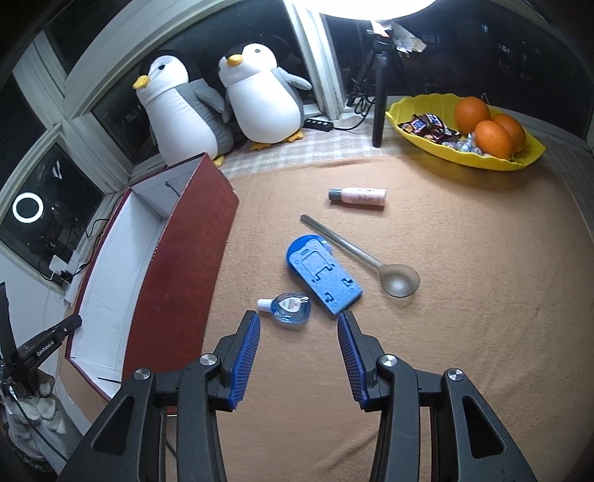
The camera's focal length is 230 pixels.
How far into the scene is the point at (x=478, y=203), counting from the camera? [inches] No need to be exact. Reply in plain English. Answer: 9 inches, roughly.
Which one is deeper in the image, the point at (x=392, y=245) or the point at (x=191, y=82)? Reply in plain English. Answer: It would be the point at (x=191, y=82).
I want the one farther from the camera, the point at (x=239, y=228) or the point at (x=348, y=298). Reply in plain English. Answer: The point at (x=239, y=228) is further away.
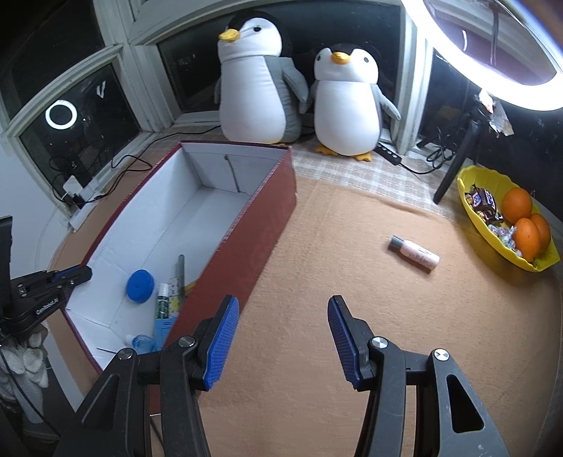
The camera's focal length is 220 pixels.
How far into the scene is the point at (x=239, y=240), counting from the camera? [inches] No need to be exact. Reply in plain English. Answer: 8 inches, roughly.
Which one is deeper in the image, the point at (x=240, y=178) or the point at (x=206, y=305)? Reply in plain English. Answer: It would be the point at (x=240, y=178).
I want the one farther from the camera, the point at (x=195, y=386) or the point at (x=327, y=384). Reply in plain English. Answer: The point at (x=327, y=384) is further away.
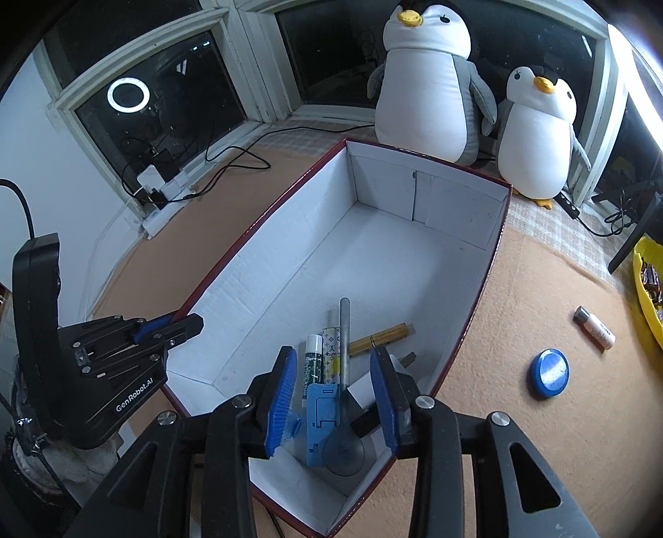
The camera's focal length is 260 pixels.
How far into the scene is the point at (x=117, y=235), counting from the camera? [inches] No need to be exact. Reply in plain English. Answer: 15 inches, roughly.
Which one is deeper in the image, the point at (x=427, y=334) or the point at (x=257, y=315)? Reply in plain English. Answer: It would be the point at (x=257, y=315).
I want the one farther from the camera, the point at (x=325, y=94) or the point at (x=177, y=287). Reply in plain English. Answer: The point at (x=325, y=94) is further away.
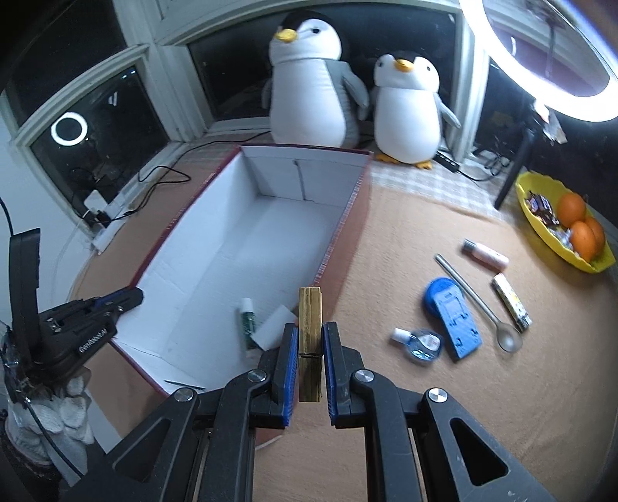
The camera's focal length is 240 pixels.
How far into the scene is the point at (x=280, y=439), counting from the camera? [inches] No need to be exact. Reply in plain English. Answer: 8 inches, roughly.
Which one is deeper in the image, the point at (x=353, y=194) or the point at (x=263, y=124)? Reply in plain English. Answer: It would be the point at (x=263, y=124).
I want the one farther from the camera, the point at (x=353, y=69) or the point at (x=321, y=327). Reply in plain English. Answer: The point at (x=353, y=69) is further away.
